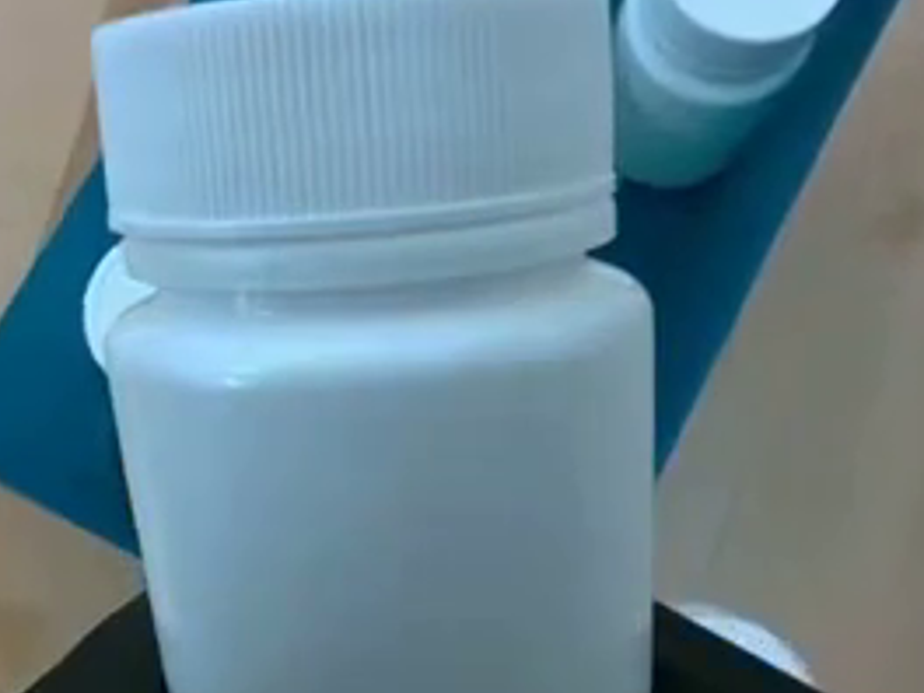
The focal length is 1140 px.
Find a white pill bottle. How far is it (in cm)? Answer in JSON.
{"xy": [372, 502], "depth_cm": 7.0}
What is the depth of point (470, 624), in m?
0.07
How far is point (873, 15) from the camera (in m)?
0.22
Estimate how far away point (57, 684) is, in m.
0.08
